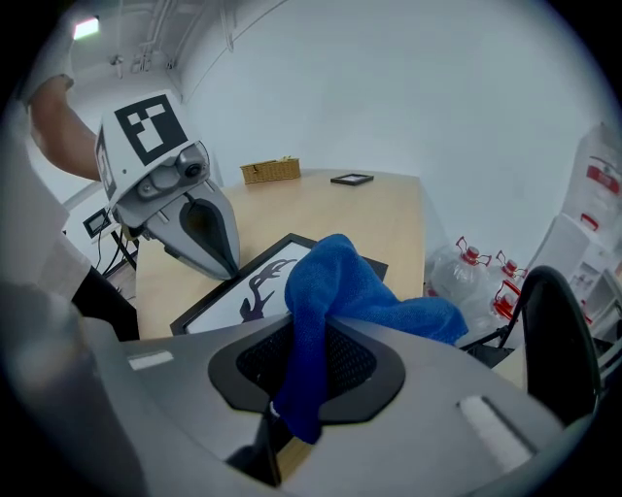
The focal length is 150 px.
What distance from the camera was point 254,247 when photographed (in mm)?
234

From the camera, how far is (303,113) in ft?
2.433

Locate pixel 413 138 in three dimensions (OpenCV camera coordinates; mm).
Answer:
(489, -510, 526)

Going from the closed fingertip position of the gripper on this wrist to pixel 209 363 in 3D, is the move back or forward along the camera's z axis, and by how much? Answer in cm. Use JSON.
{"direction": "back", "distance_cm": 6.6}

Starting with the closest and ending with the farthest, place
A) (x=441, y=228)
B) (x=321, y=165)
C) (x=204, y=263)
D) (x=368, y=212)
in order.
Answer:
(x=204, y=263), (x=368, y=212), (x=441, y=228), (x=321, y=165)

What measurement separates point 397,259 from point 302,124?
3.343ft

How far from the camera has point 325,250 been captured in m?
0.119

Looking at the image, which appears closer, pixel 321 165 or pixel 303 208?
pixel 303 208

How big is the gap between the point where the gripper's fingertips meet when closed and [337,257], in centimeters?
5.2

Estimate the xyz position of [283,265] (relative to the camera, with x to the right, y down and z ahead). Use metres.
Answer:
(-0.035, 0.026, 0.181)

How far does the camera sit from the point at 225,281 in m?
0.164

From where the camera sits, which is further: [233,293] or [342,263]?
[233,293]

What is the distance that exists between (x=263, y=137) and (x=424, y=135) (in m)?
1.107

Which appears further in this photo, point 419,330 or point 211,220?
point 211,220

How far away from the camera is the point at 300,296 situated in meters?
0.101

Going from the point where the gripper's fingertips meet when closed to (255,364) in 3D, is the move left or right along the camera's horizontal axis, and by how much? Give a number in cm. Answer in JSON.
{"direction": "left", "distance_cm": 2.2}

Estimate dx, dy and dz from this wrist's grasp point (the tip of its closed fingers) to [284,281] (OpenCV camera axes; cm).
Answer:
(-2.3, -1.1, 5.2)

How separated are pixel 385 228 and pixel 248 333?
0.252 m

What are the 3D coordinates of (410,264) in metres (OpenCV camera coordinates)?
(0.128, 0.026, 0.167)

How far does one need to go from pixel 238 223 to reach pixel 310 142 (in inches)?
32.15

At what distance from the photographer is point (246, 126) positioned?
1040 millimetres

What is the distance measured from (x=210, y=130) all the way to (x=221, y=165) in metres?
0.505

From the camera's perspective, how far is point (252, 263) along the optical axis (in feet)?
0.609

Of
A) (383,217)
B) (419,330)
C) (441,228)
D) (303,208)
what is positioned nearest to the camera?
(419,330)

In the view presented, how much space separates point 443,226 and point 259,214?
901 mm

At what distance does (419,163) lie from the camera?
57.3 centimetres

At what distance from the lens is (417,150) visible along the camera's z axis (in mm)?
547
